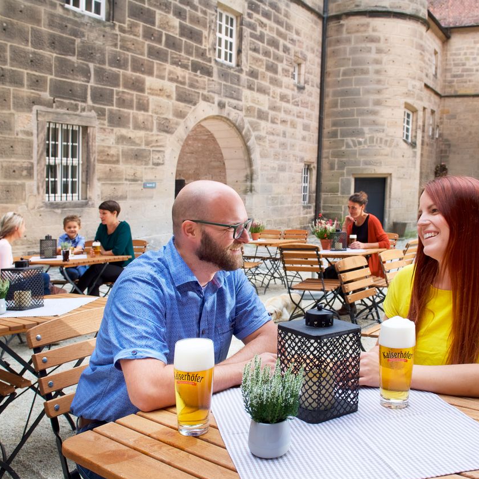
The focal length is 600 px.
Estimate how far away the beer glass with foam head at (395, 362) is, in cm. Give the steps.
Edges: (396, 316), (396, 408)
Actual size ≈ 25.5 cm
Size in the image = 408 - 316 = 92 px
Distance from the camera = focal length × actual size / size in the image = 600 × 25.5 / 92 = 166.3 cm
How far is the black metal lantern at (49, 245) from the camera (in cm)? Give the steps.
Edges: (48, 234), (48, 258)
Actual size ≈ 24.3 cm
Size in the image = 258 - 234 = 24 px
Distance from the camera = focal length × actual size / size in the image = 600 × 24.3 / 24 = 607.5 cm
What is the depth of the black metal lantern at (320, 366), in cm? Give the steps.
Edges: (316, 308), (316, 423)
Actual size ≈ 30.0 cm
Size in the image = 423 - 308 = 115 px
Distance from the camera = focal length × actual size / size in the image = 600 × 30.0 / 115 = 156.5 cm
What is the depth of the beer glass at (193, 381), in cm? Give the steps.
Edges: (193, 338), (193, 436)
Actual size ≈ 23.9 cm
Size in the image = 436 - 338 = 98 px
Distance from the camera = focal length × actual size / size in the image = 600 × 23.9 / 98 = 146.3 cm
